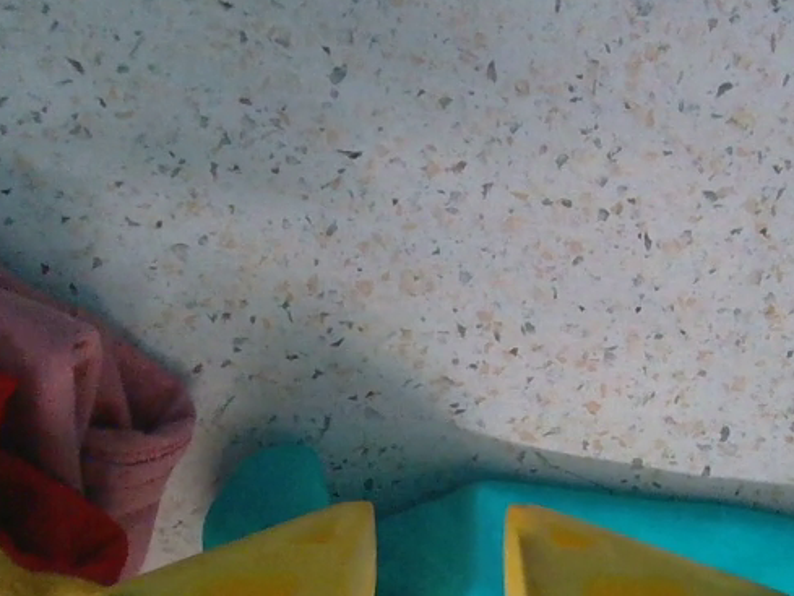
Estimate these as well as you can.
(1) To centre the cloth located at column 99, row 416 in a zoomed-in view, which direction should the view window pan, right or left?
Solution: left
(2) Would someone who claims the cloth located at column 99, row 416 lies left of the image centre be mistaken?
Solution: no
